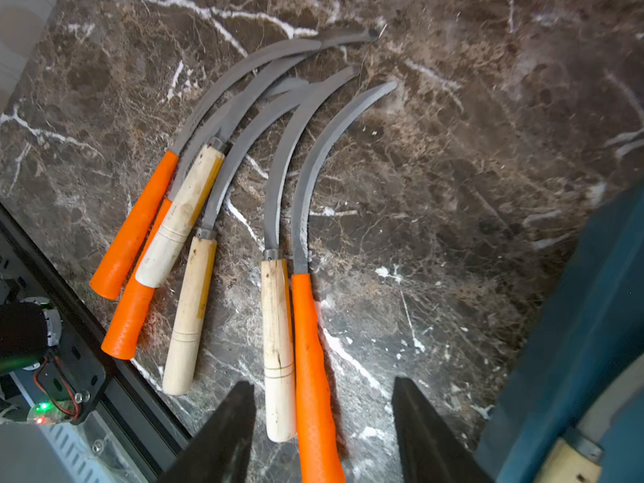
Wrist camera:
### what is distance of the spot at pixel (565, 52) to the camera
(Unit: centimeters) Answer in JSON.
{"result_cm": 18.8}

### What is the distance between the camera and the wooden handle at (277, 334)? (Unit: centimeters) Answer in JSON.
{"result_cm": 21.2}

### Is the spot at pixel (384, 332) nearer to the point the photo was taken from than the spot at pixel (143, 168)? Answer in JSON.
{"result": true}

